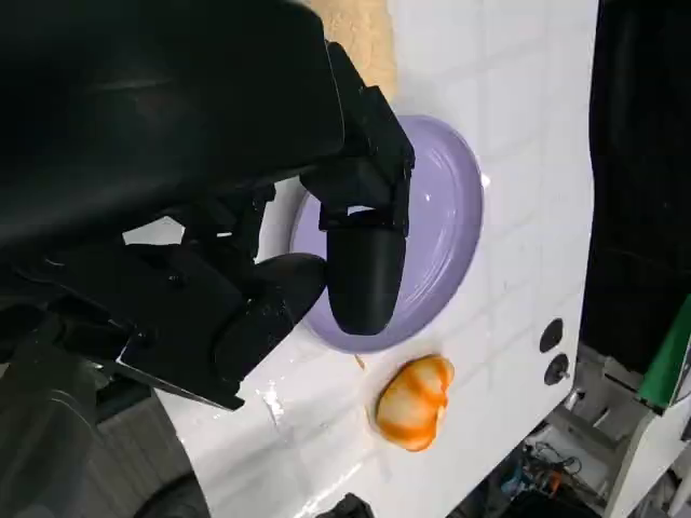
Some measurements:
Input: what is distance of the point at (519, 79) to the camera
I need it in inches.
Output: 15.5 inches
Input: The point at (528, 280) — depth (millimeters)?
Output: 524 millimeters
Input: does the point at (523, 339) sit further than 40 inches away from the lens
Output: No
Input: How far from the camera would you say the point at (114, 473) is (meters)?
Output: 1.023 meters
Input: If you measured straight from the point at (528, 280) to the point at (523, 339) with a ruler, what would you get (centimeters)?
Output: 9.5 centimeters
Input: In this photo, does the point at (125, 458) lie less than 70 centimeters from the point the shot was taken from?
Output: No
